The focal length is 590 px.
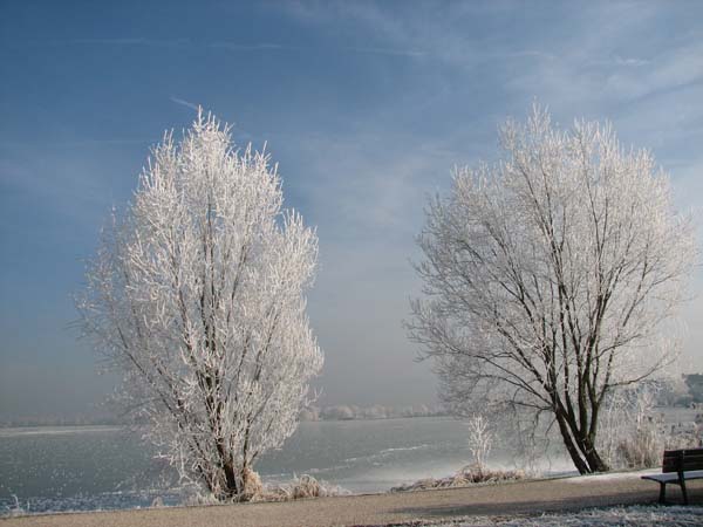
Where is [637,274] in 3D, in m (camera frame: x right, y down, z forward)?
(6.88, 0.27, 14.16)

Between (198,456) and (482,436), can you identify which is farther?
(482,436)

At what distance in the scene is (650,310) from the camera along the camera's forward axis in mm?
14203

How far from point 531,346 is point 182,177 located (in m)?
8.70

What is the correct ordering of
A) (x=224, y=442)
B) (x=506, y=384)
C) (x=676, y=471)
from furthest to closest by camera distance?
1. (x=506, y=384)
2. (x=224, y=442)
3. (x=676, y=471)

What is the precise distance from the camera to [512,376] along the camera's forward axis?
1460cm

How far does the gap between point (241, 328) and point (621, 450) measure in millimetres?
9834

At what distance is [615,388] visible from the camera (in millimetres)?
14602

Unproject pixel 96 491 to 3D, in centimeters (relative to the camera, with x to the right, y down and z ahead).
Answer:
(-812, 726, 1880)

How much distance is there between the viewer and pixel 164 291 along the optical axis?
12.2m

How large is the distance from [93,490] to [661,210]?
18772mm

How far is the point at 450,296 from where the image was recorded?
586 inches

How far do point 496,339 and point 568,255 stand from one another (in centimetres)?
259

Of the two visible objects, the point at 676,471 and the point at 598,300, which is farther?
the point at 598,300

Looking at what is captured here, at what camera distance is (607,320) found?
14.0 meters

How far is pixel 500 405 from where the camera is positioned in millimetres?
14984

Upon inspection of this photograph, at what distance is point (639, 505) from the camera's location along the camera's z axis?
830cm

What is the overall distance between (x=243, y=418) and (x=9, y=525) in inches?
191

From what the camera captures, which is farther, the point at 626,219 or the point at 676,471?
the point at 626,219

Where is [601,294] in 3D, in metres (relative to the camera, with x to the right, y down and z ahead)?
(5.87, 0.73, 13.84)

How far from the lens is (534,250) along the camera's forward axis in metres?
14.4

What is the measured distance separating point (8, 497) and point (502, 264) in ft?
52.5

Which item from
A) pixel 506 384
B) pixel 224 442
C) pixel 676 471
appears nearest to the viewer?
pixel 676 471
